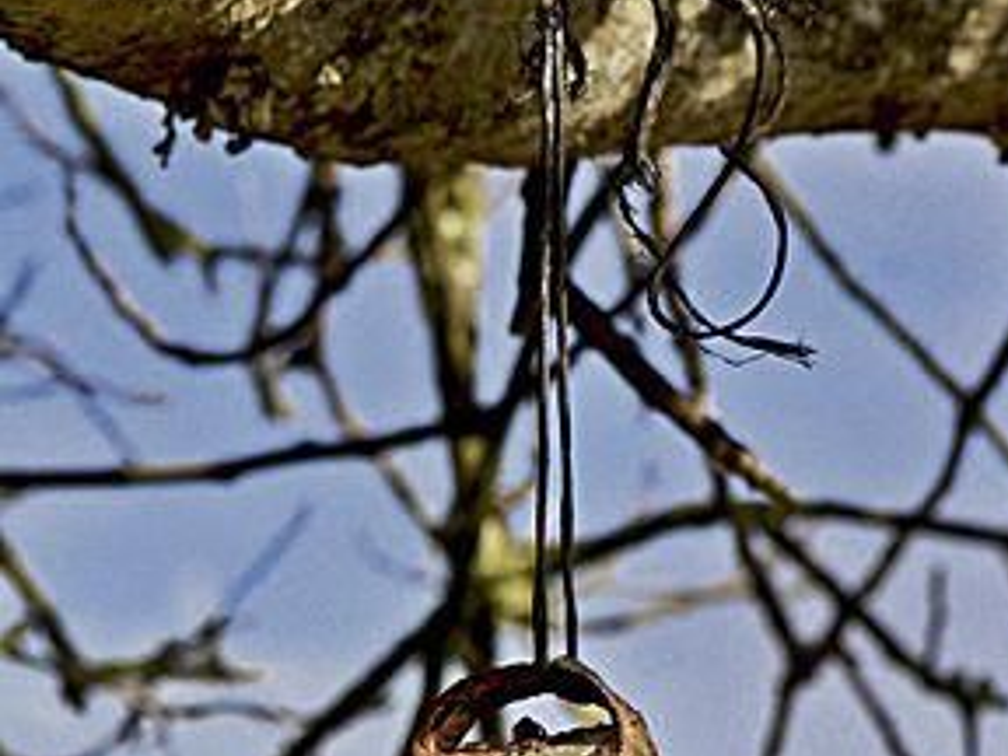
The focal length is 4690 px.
Question: Which of these two is further from the camera: the spot at pixel (103,40), the bell top loop @ (505,694)?
Answer: It's the spot at pixel (103,40).

Question: What's the as-the-crow-flies distance from the spot at pixel (103,40) to the bell top loop @ (505,694)?
Answer: Looks like 10.8 inches.

Question: Depth estimate for the spot at pixel (271,54), please.
Answer: Close to 48.7 inches.

Question: Depth estimate for the spot at pixel (449,743), please.
Answer: The camera is 40.0 inches from the spot at pixel (449,743).

Question: What depth does the camera see the spot at pixel (194,64) at?
Answer: 48.4 inches.

Question: In the actual world, the spot at pixel (449,743) is how far from the spot at pixel (271,54)?
Answer: I get 11.4 inches.

